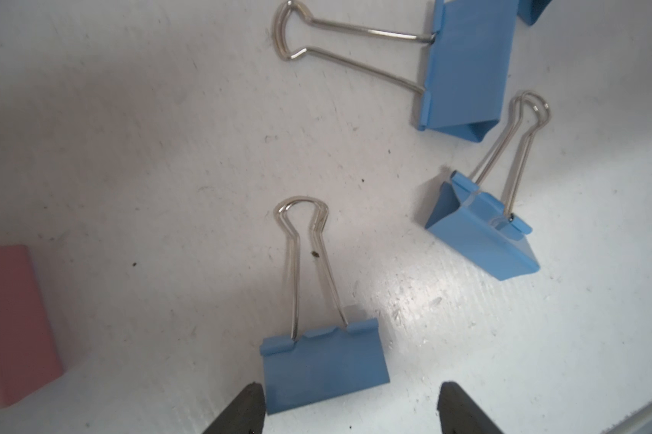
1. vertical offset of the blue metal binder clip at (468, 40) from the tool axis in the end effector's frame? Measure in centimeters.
Shift 11.2 centimetres up.
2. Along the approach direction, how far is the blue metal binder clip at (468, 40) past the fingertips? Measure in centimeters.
Looks like 7.2 centimetres.
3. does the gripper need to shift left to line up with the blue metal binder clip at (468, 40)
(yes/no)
No
